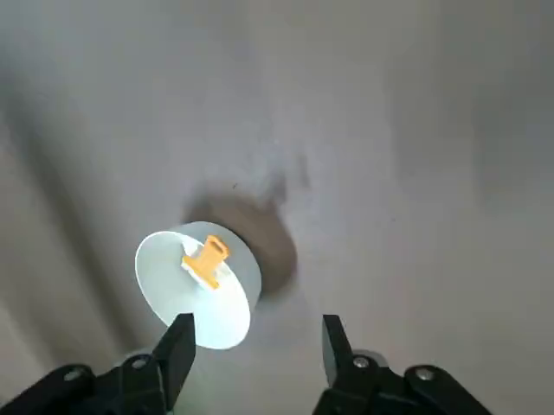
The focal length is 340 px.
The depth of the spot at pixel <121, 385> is 9.2 centimeters.
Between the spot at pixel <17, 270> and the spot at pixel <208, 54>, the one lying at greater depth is the spot at pixel <17, 270>.
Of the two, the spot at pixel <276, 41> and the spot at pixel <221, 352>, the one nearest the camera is the spot at pixel <276, 41>.
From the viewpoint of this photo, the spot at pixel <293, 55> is 21.1 centimeters away.
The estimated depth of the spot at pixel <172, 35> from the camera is 24.1 centimeters.
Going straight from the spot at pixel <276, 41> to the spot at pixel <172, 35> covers 8.3 centimeters.
